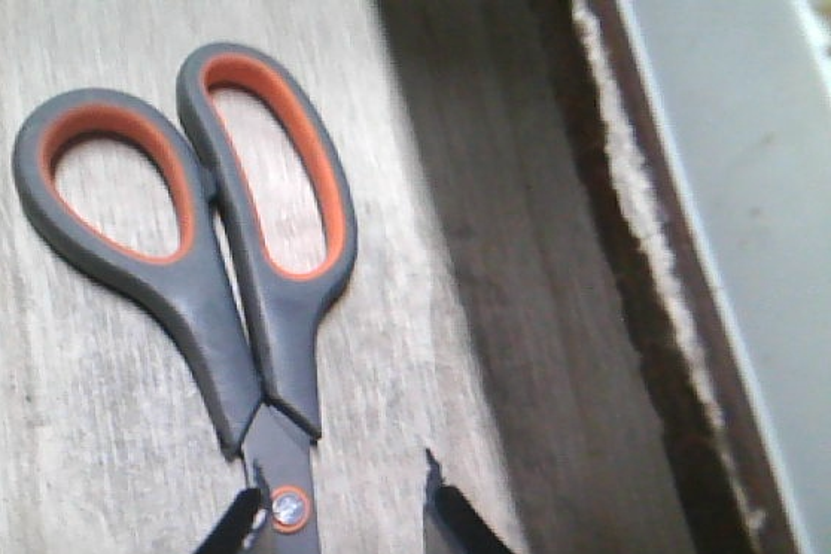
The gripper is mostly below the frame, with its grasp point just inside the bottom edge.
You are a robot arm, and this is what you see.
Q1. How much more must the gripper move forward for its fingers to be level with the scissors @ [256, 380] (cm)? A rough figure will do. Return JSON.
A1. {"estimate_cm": 6}

